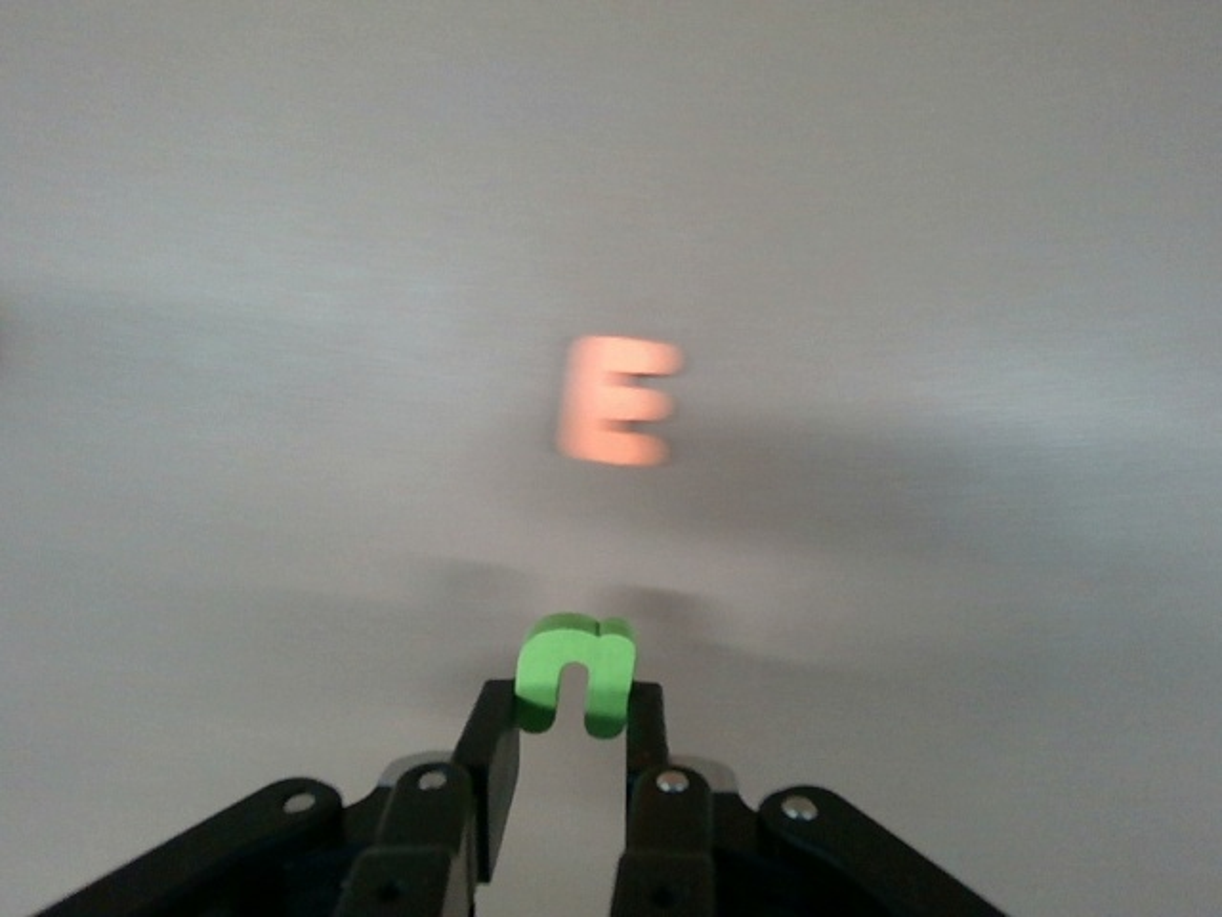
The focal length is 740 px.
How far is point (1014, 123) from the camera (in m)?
0.190
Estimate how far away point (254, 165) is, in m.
0.193
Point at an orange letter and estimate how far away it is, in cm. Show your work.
Pixel: (604, 402)
Endpoints: (609, 463), (628, 338)
Size in the image = √((628 - 609)² + (463 - 338)²) = 126 px
Physical size ≈ 3.3 cm
Distance from the camera = focal length · physical size / size in the image = 740 · 3.3 / 126 = 19.4 cm
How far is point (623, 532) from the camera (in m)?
0.201
